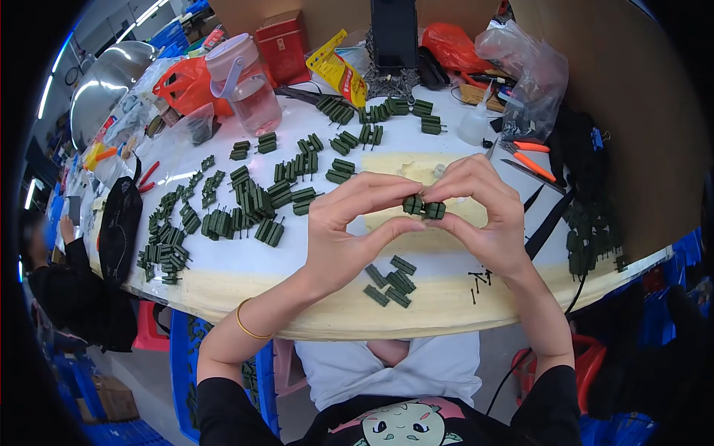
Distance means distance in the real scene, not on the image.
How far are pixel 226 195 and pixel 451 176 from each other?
0.343 meters

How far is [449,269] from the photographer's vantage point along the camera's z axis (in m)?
0.275

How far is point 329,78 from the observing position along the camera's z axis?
322 mm

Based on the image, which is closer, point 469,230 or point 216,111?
point 469,230

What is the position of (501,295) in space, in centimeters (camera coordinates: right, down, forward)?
(17.4, 9.6, 25.8)

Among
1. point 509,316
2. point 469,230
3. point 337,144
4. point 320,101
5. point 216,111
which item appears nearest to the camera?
point 469,230

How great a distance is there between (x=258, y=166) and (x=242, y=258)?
0.518ft

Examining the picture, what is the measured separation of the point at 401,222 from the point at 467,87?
38.1 centimetres

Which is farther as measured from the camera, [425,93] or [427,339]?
[427,339]

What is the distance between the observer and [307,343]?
46.1 centimetres

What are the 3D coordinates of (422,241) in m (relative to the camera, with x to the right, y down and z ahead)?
(0.067, 0.023, 0.287)

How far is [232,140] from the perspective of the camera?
0.381 metres

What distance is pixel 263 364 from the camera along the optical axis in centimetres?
39.4

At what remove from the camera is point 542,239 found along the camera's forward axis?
0.280 metres

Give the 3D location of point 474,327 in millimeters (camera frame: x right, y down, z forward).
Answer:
(136, 135, 254)

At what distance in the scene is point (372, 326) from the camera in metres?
0.256

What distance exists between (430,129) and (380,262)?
23.1cm

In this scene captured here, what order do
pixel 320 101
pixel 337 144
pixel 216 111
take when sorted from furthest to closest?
1. pixel 216 111
2. pixel 320 101
3. pixel 337 144

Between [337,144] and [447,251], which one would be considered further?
[337,144]

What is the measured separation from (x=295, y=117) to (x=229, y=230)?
0.781 ft

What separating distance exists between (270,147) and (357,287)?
271 millimetres

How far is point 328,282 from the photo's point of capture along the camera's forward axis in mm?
193

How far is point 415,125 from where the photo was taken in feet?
1.186
